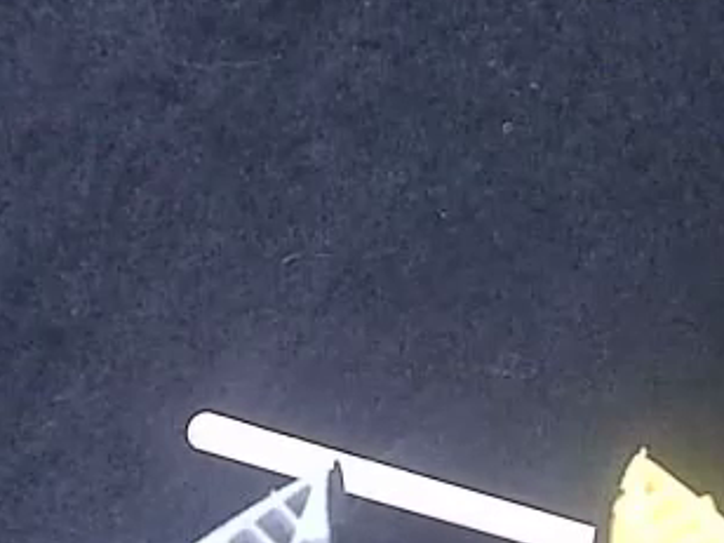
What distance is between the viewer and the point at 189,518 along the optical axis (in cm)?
16.2

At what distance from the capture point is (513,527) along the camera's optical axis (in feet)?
0.551

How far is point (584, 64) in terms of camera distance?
0.606 feet

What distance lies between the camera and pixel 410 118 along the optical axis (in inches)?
7.03

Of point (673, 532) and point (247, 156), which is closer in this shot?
point (673, 532)

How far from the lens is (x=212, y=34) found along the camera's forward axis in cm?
17.7

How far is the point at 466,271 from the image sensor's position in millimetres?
175

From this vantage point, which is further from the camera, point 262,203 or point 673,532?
point 262,203

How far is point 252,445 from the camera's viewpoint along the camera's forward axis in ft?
0.541

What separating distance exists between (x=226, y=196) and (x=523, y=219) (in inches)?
1.91

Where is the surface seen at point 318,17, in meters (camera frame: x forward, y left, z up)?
(0.180, 0.007, 0.041)

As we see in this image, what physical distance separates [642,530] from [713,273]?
0.257 ft

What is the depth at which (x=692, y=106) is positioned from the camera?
18.6cm

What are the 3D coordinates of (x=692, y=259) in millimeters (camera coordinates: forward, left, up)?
(181, -57, 2)

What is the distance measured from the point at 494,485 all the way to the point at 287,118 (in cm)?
6.8

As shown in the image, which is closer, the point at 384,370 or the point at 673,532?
the point at 673,532

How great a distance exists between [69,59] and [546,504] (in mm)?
102

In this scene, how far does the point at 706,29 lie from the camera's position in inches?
7.46

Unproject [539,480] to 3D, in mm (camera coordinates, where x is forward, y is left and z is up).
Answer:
(170, -29, -34)

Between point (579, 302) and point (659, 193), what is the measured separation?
0.080ft
